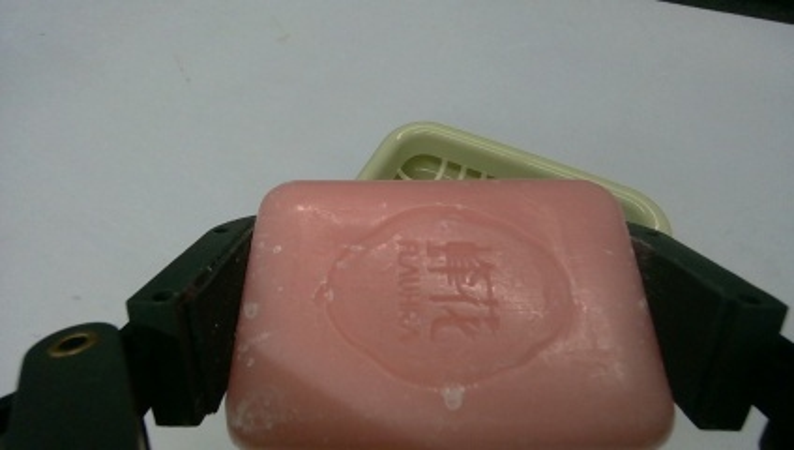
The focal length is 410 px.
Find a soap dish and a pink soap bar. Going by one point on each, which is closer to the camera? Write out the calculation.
Soap dish: pixel (427, 150), depth ~ 19.1 cm
Pink soap bar: pixel (444, 329), depth ~ 6.7 cm
Compare the depths: 6.7 < 19.1
Closer to the camera: pink soap bar
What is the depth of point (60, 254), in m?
0.214
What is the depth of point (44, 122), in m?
0.270
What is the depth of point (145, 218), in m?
0.220
